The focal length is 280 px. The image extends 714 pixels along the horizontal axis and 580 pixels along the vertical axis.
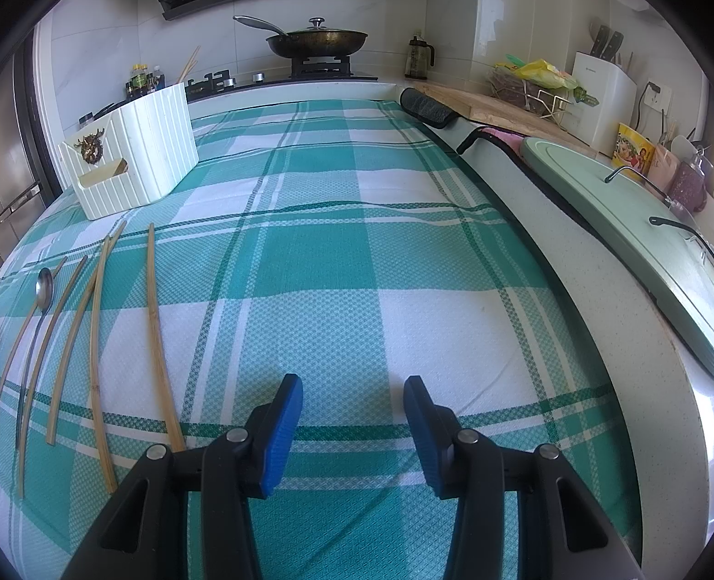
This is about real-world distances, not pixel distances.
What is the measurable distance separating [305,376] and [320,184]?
19.1 cm

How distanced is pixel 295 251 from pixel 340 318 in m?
0.064

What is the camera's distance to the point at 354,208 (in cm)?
22.2

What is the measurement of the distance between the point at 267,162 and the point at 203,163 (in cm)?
10.7

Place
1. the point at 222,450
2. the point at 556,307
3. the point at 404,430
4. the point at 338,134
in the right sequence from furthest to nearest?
the point at 338,134, the point at 556,307, the point at 404,430, the point at 222,450

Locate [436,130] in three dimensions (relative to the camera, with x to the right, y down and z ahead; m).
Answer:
(0.114, -0.232, 0.348)

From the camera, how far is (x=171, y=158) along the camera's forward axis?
0.822 ft

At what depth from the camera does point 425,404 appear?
9.1 cm

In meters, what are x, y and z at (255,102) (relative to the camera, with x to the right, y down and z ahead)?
(-0.242, -0.463, 0.543)

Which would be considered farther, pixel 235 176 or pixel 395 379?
pixel 235 176

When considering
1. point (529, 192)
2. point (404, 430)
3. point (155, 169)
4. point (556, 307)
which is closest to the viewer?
point (404, 430)

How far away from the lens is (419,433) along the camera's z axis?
87 millimetres

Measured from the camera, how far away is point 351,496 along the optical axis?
3.50 inches

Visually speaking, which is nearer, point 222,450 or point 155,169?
point 222,450

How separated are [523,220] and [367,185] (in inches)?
5.57

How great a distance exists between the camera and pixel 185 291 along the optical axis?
0.159 m

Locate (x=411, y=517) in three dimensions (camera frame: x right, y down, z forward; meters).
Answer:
(0.022, 0.088, 0.082)

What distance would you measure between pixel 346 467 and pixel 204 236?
0.632 ft

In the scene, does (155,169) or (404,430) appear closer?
(404,430)

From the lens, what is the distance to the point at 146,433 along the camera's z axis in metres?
0.096

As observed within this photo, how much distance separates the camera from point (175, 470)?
0.057m

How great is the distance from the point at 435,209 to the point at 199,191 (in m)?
0.240

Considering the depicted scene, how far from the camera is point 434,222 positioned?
0.211 metres
